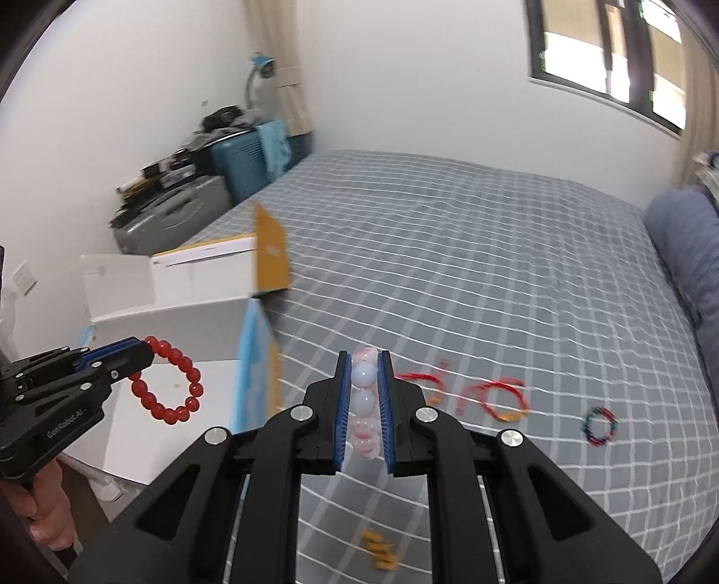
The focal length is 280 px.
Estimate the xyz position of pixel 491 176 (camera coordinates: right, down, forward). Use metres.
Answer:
(0.457, -0.426, 0.877)

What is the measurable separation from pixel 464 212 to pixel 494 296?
364 mm

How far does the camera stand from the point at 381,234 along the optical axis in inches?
26.99

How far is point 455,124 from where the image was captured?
0.90m

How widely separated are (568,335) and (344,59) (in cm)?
126.7

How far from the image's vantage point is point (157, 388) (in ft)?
1.11

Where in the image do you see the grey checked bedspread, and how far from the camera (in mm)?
(494, 279), 522 mm

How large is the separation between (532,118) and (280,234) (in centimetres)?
97.4

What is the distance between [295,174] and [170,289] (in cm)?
74.7

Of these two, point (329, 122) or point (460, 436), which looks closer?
point (460, 436)

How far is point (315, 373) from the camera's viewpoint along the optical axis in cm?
37.0

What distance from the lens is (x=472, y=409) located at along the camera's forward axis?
0.31m

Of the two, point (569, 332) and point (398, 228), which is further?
point (398, 228)

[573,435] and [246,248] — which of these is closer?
[573,435]

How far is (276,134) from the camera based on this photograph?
1009 millimetres

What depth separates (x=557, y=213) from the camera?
0.70 m

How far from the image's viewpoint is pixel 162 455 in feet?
0.85

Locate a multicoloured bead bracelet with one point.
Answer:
[600, 426]

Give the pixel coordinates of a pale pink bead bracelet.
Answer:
(365,404)

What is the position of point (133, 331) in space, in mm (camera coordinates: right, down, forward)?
(-367, 62, 317)
